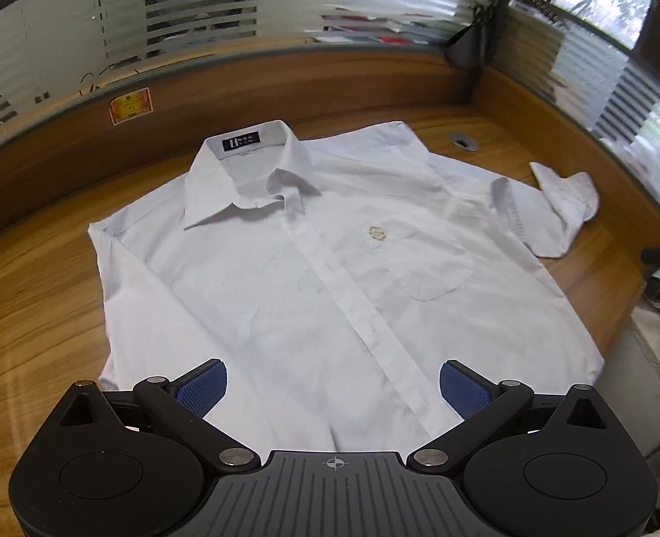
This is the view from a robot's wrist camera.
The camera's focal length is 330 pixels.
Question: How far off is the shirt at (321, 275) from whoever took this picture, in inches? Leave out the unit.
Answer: 14.0

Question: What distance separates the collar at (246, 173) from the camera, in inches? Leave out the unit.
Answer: 17.2

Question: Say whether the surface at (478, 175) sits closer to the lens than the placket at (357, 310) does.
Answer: Nope.

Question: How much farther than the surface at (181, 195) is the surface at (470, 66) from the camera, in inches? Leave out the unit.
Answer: 6.6

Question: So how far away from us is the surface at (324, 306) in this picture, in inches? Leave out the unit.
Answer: 13.1

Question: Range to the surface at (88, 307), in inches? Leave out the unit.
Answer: 12.5

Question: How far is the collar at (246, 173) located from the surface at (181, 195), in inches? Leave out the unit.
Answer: 3.7

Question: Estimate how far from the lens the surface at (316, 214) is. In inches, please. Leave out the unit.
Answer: 15.9

